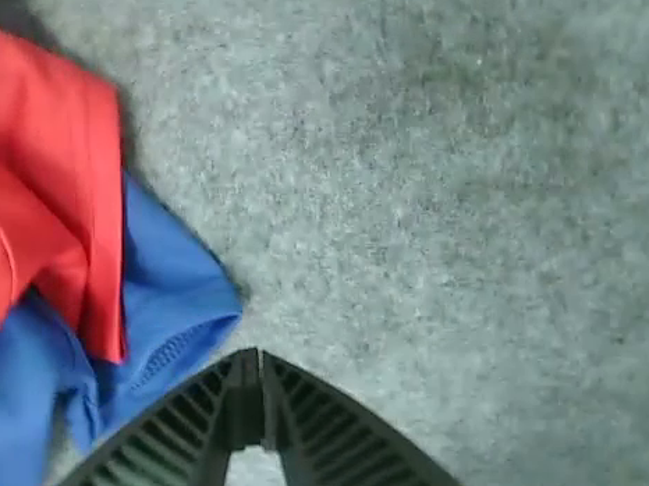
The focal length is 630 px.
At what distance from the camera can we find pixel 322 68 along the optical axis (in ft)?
0.74

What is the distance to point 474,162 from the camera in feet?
0.75

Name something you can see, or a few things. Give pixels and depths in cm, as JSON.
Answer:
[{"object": "blue shirt", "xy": [7, 414], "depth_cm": 20.8}]

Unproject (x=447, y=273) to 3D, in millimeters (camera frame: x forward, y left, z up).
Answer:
(235, -46, -11)

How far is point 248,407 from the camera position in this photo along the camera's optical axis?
0.12 meters

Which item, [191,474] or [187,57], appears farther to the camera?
[187,57]

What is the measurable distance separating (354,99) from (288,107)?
0.02m

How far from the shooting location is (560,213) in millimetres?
231

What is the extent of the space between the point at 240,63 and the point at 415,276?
0.10 metres

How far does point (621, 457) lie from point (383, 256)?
11.8 centimetres

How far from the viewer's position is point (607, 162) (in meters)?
0.23

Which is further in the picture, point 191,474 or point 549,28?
point 549,28

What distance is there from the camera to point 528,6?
222 millimetres

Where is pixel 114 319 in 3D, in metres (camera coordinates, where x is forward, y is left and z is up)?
(0.221, 0.075, -0.027)

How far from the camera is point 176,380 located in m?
0.24

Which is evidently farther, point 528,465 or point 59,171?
point 528,465

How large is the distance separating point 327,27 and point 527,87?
0.07m

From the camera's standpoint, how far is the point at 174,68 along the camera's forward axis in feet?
0.75
